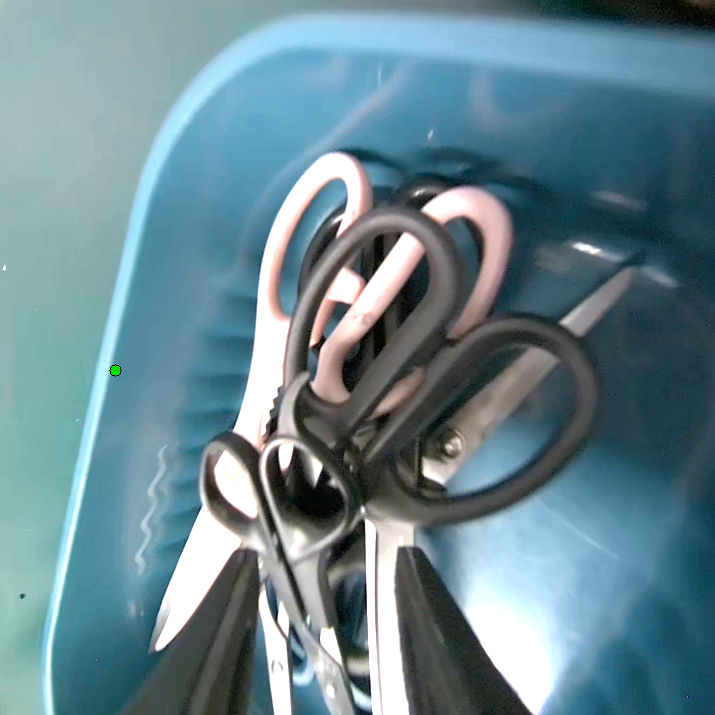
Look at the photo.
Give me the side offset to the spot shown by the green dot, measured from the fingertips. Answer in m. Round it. left by 0.06
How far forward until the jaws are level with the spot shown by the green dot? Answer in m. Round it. 0.05
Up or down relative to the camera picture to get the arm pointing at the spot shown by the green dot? up
